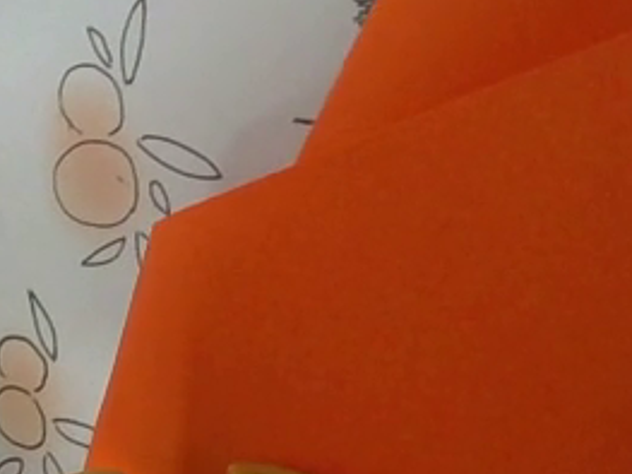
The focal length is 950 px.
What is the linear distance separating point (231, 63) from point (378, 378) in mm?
39

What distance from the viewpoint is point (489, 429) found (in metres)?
0.079

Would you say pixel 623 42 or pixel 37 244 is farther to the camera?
pixel 37 244

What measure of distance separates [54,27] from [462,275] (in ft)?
0.199

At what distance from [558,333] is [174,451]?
0.039 m

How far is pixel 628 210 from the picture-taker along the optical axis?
0.071 meters

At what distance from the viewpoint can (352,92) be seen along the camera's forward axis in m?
0.085

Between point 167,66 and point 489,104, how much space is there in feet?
0.143

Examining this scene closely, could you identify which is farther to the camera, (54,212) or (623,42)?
(54,212)

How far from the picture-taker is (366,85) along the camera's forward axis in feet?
0.277

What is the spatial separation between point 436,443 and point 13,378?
0.068 metres

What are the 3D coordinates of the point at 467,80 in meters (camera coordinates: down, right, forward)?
(-0.013, 0.012, 0.079)

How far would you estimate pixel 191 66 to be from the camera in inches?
4.05

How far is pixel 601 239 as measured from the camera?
73 millimetres

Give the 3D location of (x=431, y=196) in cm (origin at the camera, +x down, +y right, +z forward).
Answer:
(-0.3, 0.9, 7.6)

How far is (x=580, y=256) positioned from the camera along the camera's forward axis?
0.073 m

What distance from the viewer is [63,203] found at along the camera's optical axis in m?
0.115

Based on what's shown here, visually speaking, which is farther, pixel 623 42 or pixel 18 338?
pixel 18 338

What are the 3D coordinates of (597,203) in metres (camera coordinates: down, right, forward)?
(-0.003, 0.020, 0.072)

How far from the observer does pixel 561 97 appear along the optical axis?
7.2 cm
